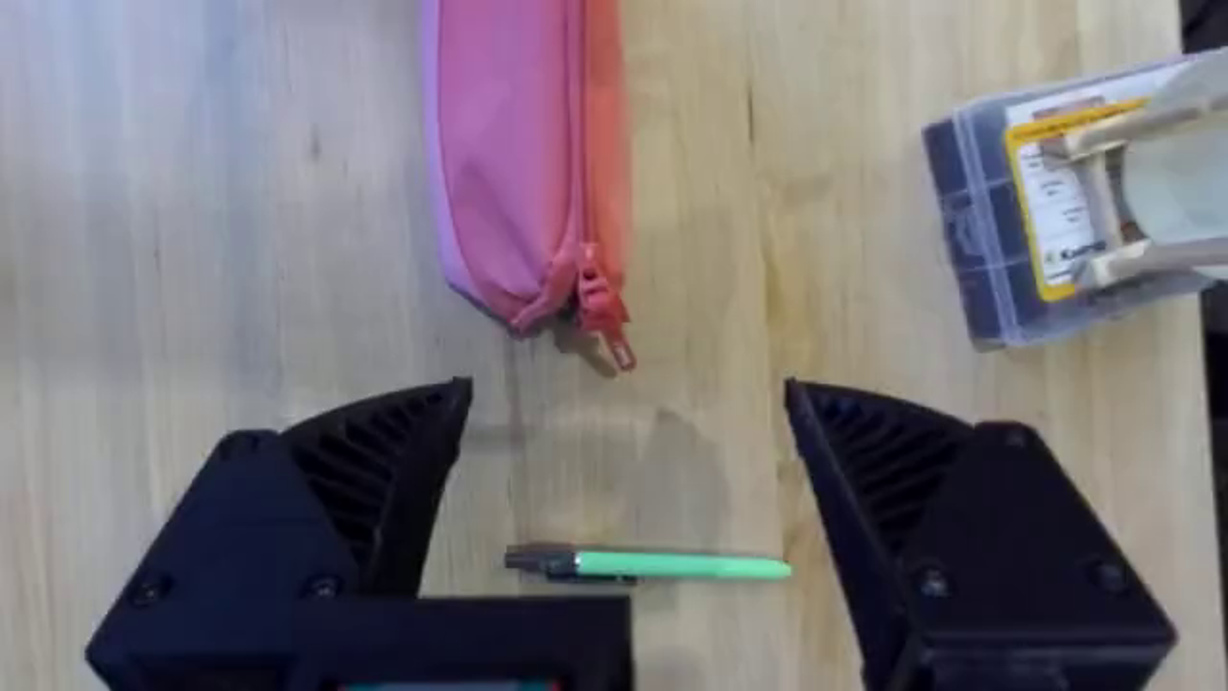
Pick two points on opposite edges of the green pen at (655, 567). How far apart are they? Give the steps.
Real span ≈ 14.3 cm
Endpoints: (505, 558), (786, 575)
Span in pixels = √((786 - 505)² + (575 - 558)²) = 282 px
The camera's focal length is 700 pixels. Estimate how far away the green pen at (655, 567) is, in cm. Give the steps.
Depth = focal length · real span / span in pixels = 700 · 14.3 / 282 = 35.5 cm
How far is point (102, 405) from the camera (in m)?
0.284
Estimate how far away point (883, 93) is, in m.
0.391
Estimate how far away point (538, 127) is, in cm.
25.4
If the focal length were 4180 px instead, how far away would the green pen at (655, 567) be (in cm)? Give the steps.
Depth = focal length · real span / span in pixels = 4180 · 14.3 / 282 = 212.0 cm
